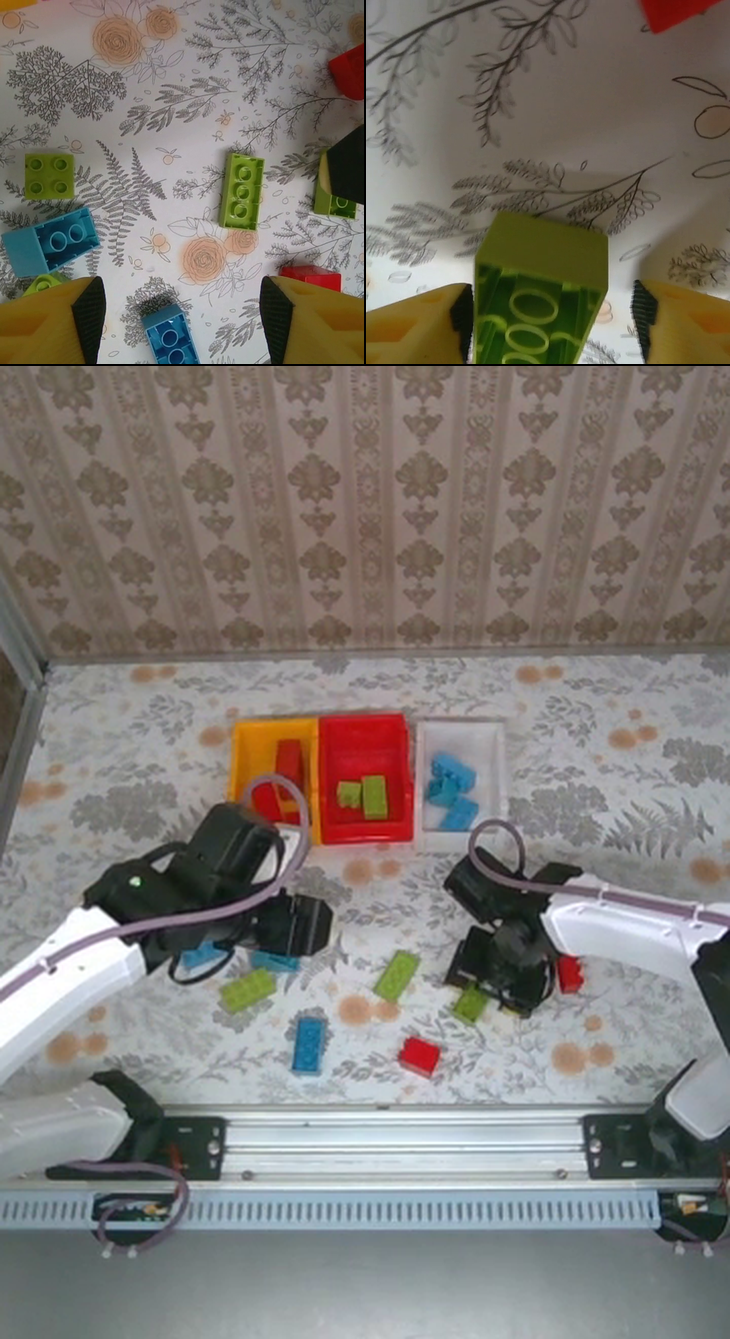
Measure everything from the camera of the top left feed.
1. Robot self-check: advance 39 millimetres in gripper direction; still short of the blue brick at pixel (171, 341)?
Yes
